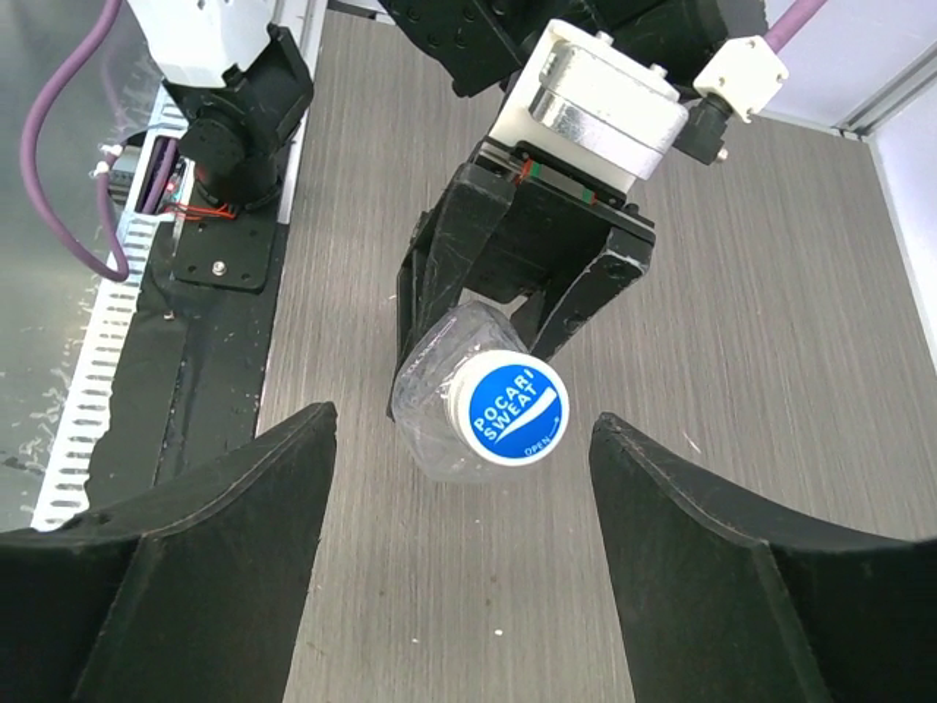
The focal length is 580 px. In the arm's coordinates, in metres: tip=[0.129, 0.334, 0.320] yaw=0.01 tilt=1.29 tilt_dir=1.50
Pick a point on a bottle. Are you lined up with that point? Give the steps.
Bottle: pixel (479, 409)
Going straight down, the gripper lands at: (460, 420)
Offset right in the image ≈ 0.003 m
Offset up in the image ≈ 0.001 m
Image right, in the arm's axes = (cos(yaw), sin(yaw)) = (cos(0.01), sin(0.01)) = (1.000, 0.010)
Image up, in the arm's axes = (-sin(yaw), cos(yaw)) = (-0.010, 1.000)
Move = offset right · image right + offset up · image up = 0.003 · (1.000, 0.010) + 0.001 · (-0.010, 1.000) = (0.003, 0.001) m
Goal = tip + move = (0.129, 0.334) + (0.003, 0.001) = (0.132, 0.335) m
Length of the move = √(0.003² + 0.001²) = 0.003 m
Lined up (within 0.02 m)? 0.003 < 0.02, so yes
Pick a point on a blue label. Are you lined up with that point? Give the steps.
Blue label: pixel (516, 406)
Going straight down, the gripper lands at: (460, 420)
Offset right in the image ≈ 0.012 m
Offset up in the image ≈ 0.001 m
Image right, in the arm's axes = (cos(yaw), sin(yaw)) = (cos(0.01), sin(0.01)) = (1.000, 0.010)
Image up, in the arm's axes = (-sin(yaw), cos(yaw)) = (-0.010, 1.000)
Move = offset right · image right + offset up · image up = 0.012 · (1.000, 0.010) + 0.001 · (-0.010, 1.000) = (0.012, 0.001) m
Goal = tip + move = (0.129, 0.334) + (0.012, 0.001) = (0.141, 0.335) m
Length of the move = √(0.012² + 0.001²) = 0.012 m
Lined up (within 0.02 m)? 0.012 < 0.02, so yes
